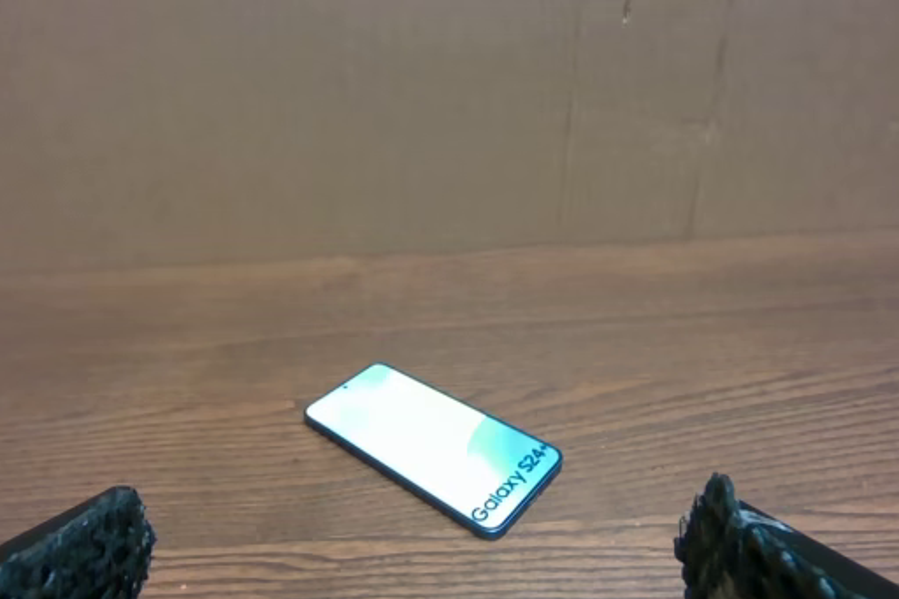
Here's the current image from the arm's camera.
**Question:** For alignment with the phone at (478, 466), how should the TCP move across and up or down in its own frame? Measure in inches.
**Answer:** 1.2 in to the right; 5.9 in down.

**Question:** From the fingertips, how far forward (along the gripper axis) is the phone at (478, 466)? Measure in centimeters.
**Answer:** 18.8 cm.

